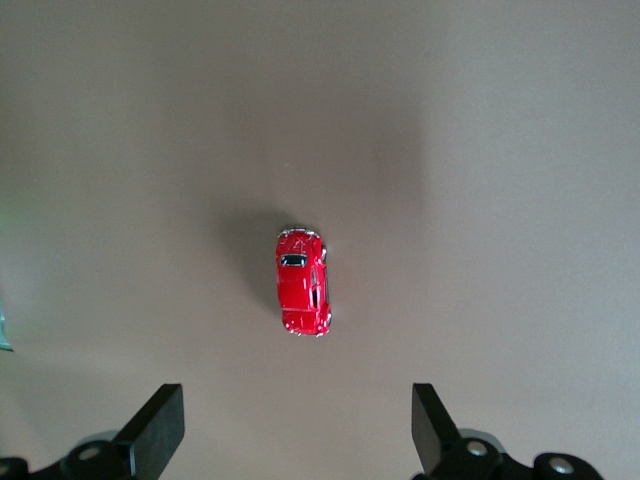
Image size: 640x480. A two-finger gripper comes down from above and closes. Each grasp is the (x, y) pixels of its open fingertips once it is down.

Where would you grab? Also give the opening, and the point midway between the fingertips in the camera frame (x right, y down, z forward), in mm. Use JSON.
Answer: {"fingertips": [[275, 306], [336, 258]], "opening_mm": 86, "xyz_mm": [-18, 38, 377]}

